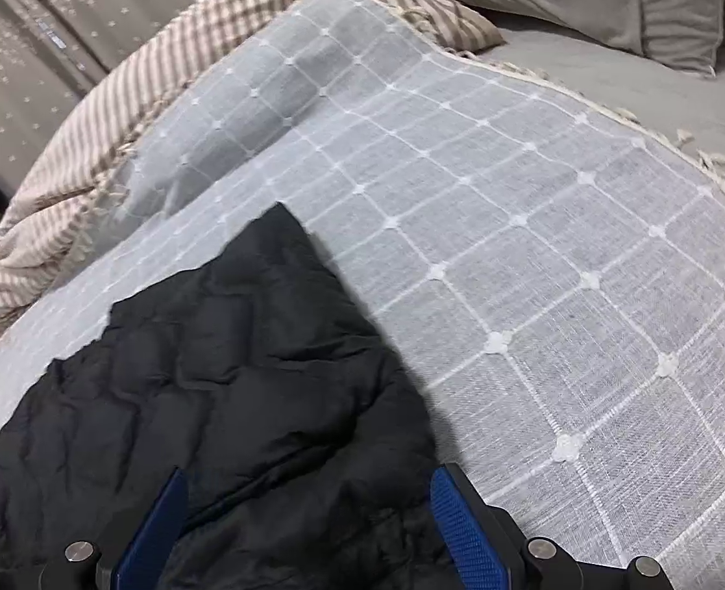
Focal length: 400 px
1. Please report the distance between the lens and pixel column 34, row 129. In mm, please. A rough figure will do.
1478 millimetres.
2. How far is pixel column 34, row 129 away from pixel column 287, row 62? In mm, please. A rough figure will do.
1958 millimetres.
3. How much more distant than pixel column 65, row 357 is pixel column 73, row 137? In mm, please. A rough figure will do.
144 millimetres.
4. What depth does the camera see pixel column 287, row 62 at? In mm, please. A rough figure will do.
525 millimetres.
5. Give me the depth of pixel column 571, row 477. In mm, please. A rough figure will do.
149 millimetres.
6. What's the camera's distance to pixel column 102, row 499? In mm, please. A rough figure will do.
194 millimetres.
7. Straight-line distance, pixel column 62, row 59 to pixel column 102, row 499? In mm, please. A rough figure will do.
2241 millimetres.
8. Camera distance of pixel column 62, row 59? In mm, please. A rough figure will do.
1355 millimetres.
